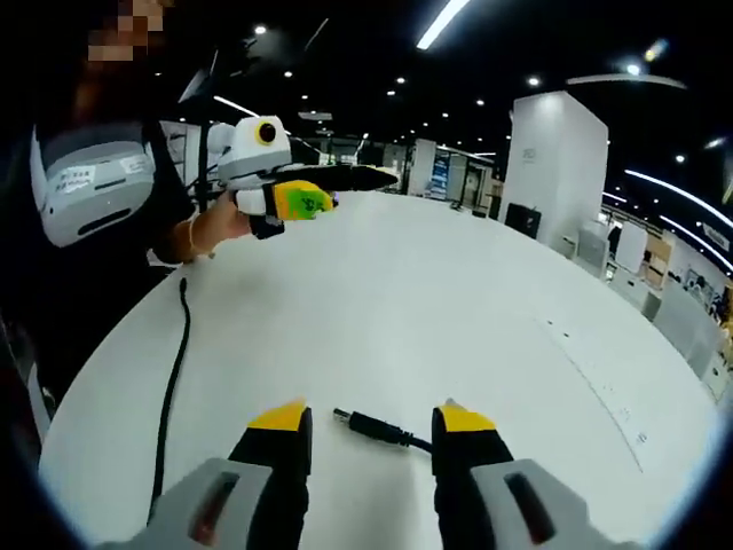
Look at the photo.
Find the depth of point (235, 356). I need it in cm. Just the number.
18.5
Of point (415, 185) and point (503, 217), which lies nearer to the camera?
point (503, 217)
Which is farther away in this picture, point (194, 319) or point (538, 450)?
point (194, 319)
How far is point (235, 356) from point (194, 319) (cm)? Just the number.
8.7
